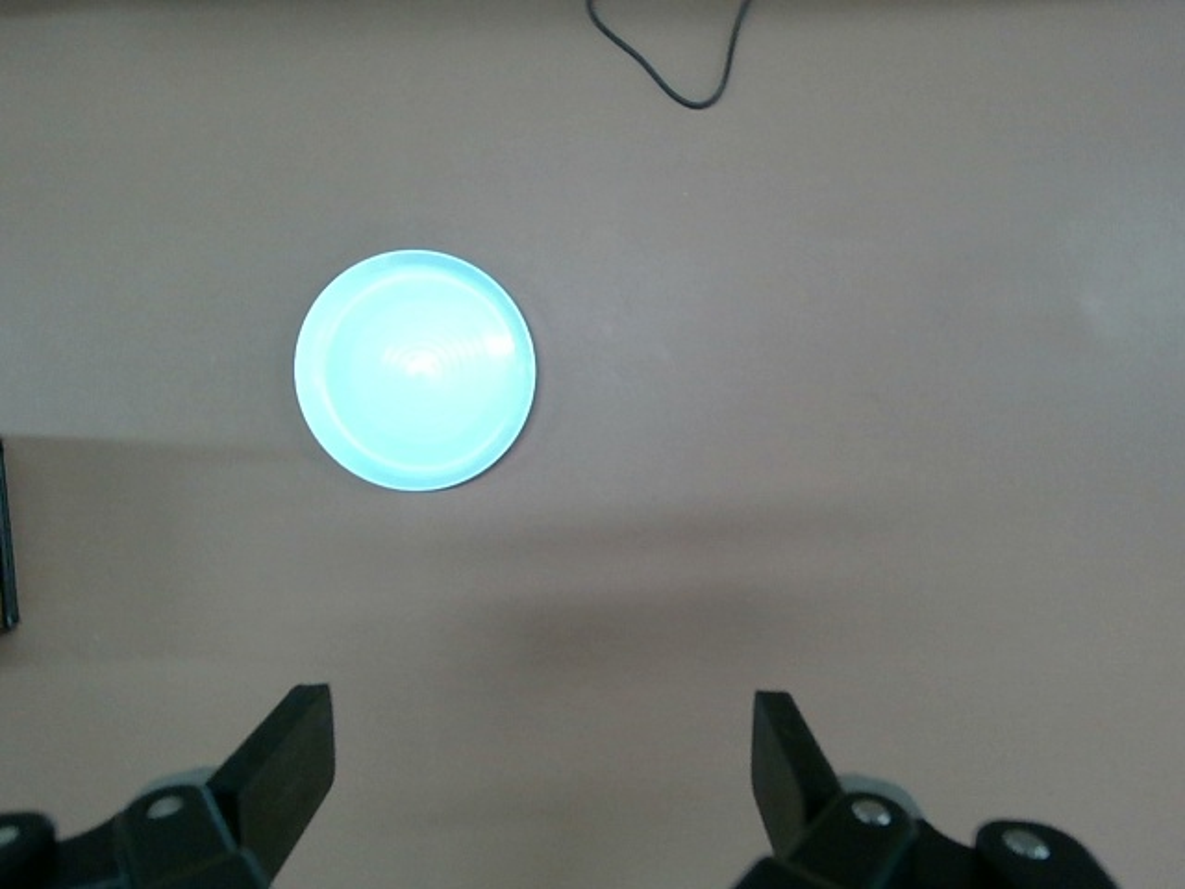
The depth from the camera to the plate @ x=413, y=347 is 22 in.
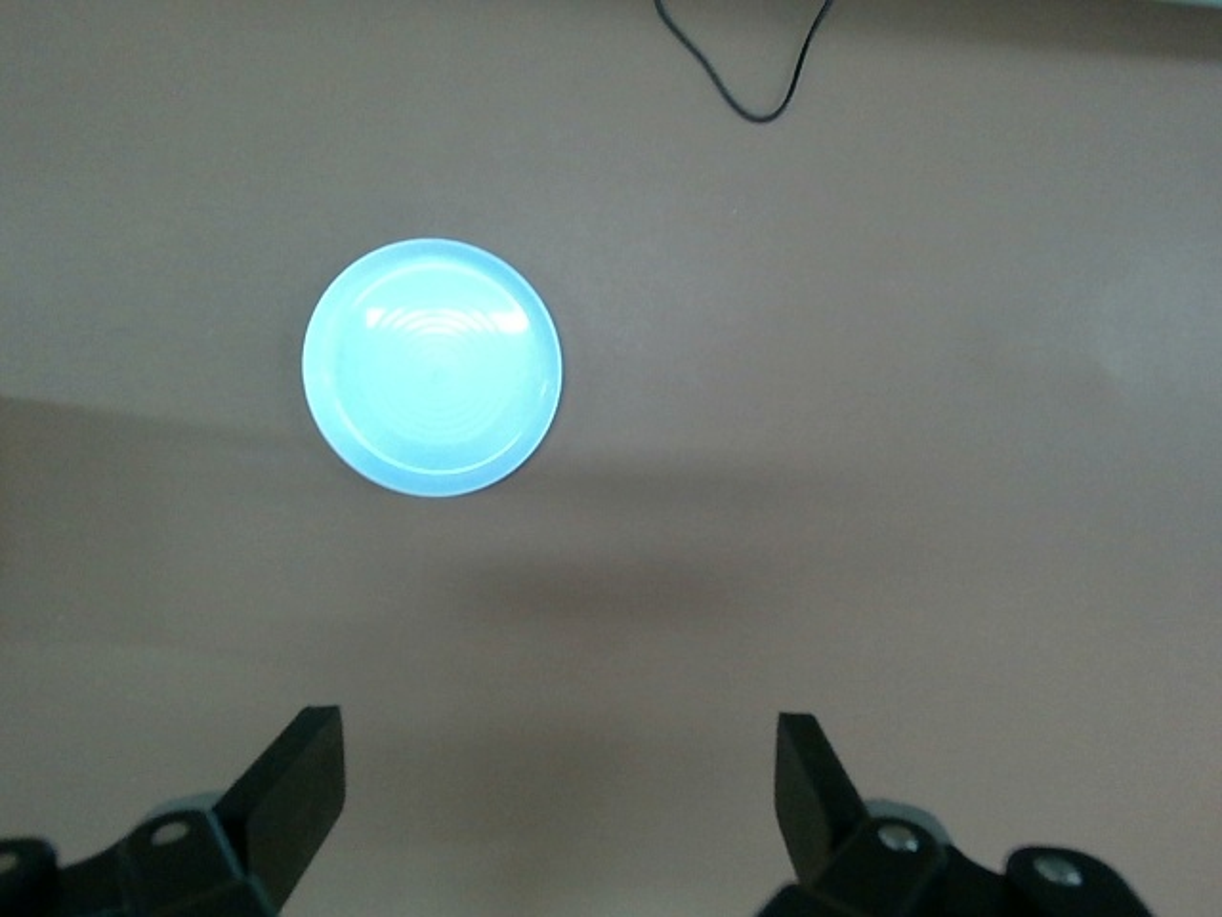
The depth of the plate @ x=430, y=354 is 21 in.
